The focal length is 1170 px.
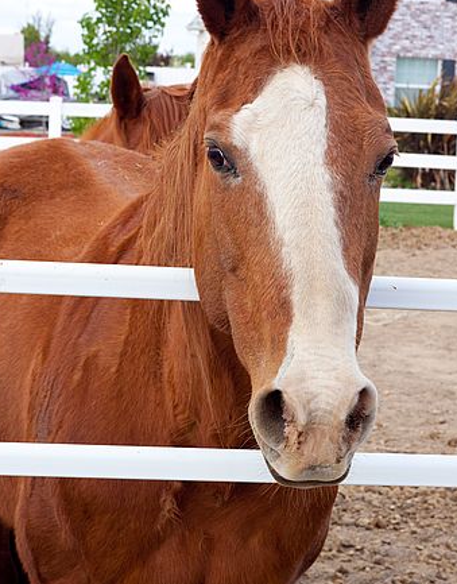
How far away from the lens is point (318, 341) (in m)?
2.10

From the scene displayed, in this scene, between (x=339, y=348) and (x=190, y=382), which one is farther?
(x=190, y=382)

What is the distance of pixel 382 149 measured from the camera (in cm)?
240

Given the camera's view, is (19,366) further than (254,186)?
Yes

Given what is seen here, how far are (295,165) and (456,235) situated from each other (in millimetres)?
11864

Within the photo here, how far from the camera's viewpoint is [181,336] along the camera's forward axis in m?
2.86

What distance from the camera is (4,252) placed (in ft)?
14.0

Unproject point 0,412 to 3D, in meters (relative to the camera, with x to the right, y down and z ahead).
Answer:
(-0.72, 0.38, 3.71)

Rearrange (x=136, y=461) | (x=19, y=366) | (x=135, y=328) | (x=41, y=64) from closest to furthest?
(x=136, y=461) → (x=135, y=328) → (x=19, y=366) → (x=41, y=64)

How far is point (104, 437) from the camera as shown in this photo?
2.93m

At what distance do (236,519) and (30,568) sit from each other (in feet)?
2.39

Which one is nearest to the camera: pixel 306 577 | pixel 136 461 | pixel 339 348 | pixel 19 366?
pixel 339 348

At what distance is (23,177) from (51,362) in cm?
146

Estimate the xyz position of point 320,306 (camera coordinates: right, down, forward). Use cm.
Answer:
(17, 3, 214)

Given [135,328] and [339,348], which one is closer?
[339,348]

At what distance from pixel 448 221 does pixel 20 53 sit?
40501 mm

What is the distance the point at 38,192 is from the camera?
446cm

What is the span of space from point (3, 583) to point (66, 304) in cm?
142

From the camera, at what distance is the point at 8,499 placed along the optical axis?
3.68 metres

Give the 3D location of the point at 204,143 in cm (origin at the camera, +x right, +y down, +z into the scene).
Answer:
(-5, -32, 253)

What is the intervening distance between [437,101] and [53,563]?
58.3 feet

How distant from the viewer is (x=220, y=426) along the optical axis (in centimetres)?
277

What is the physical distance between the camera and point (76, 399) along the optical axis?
3.04m
